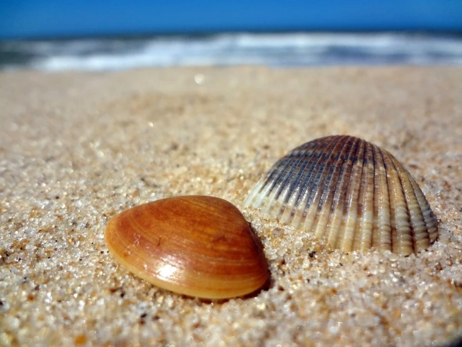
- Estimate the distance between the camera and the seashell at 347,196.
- approx. 3.0 inches
